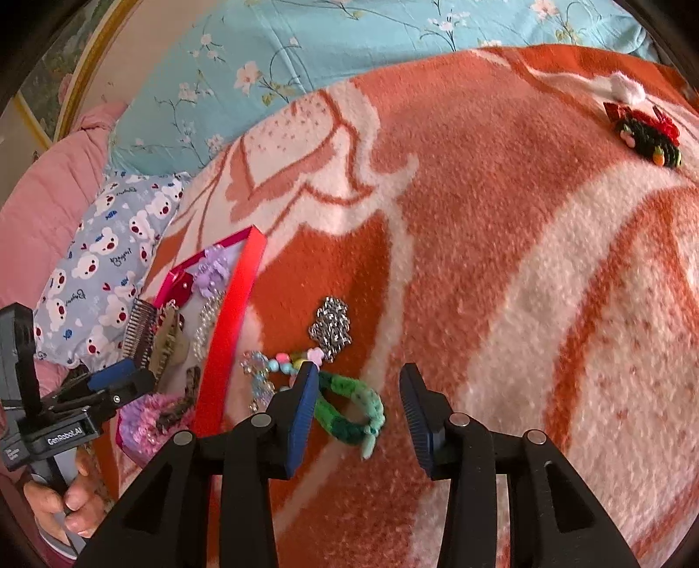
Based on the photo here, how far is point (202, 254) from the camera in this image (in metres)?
0.326

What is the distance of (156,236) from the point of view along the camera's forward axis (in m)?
0.506

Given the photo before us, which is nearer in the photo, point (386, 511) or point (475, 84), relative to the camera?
point (386, 511)

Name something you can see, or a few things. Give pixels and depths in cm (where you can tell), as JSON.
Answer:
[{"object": "green bracelet", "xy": [350, 411]}, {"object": "dark clip", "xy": [647, 136]}, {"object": "blanket", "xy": [481, 219], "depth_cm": 17.1}]

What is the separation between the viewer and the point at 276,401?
9.0 cm

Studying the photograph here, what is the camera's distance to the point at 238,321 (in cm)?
23.8

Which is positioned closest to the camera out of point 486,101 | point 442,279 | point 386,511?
point 386,511

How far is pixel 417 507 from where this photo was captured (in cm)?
9.0

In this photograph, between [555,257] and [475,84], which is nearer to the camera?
[555,257]

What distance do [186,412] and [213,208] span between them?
378mm

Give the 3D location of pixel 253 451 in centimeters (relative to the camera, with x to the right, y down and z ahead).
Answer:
(-2.8, 4.2, 6.3)

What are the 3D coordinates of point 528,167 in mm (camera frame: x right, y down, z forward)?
(142, -108, 167)

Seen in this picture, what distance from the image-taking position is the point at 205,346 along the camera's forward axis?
0.243m

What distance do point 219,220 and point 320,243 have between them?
24.6cm

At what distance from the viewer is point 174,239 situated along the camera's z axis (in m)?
0.478

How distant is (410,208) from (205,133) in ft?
1.691

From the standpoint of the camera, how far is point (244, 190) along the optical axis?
0.397m

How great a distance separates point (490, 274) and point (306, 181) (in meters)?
0.275
